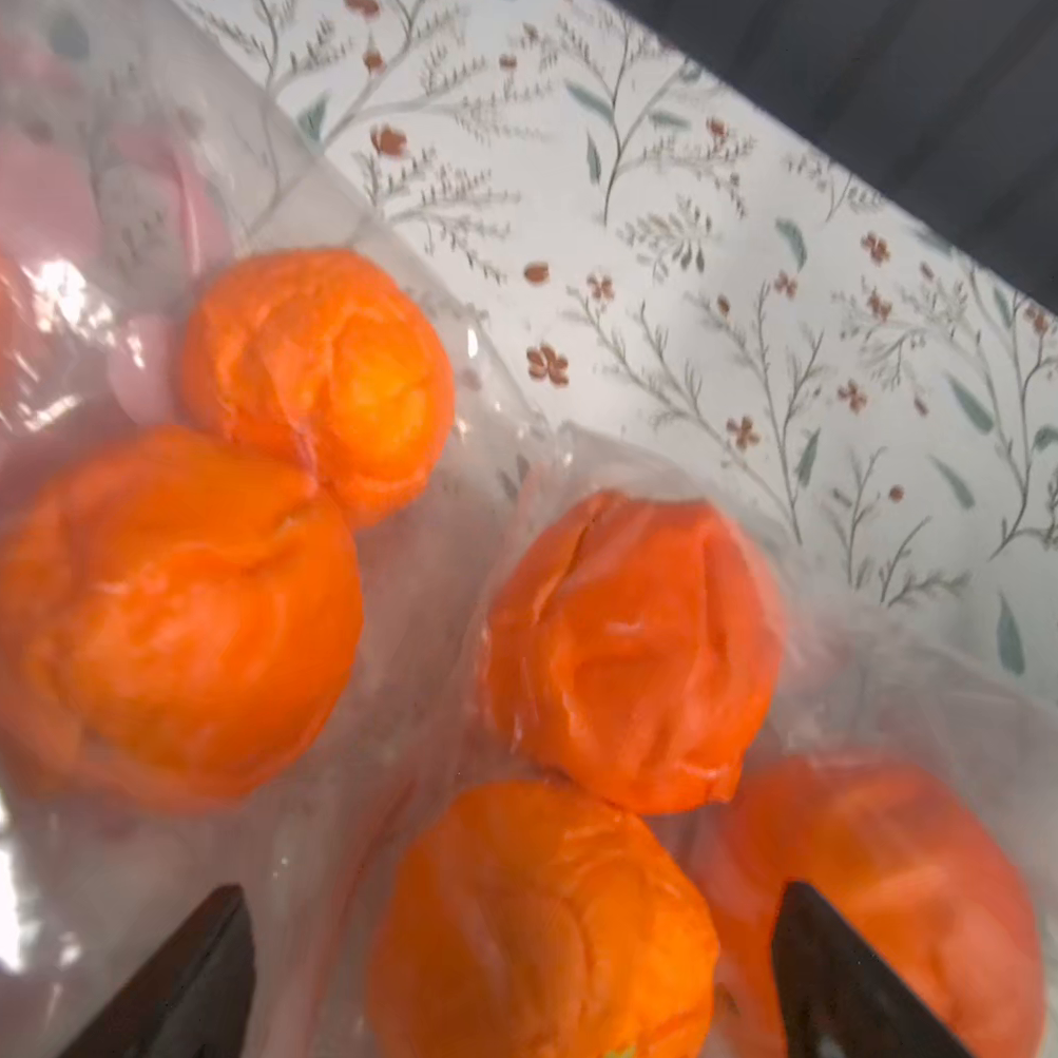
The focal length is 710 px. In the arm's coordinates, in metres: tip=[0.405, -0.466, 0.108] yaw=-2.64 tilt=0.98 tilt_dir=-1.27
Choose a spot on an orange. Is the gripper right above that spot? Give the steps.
Orange: pixel (539, 969)
Spot straight below the gripper: (443, 916)
Error right in the picture ≈ 0.015 m
Error up in the picture ≈ -0.007 m
Picture right, in the arm's axes = (cos(yaw), sin(yaw)) = (cos(-2.64), sin(-2.64)) = (-0.877, -0.481)
Picture up, in the arm's axes = (-sin(yaw), cos(yaw)) = (0.481, -0.877)
Move = error right × picture right + error up × picture up = 0.015 × (-0.877, -0.481) + (-0.007) × (0.481, -0.877) = (-0.017, -0.001) m
Goal = tip + move = (0.405, -0.466) + (-0.017, -0.001) = (0.388, -0.467) m
Distance to move = √((-0.017)² + (-0.001)²) = 0.017 m
Lined up (within 0.02 m)? 0.017 < 0.02, so yes
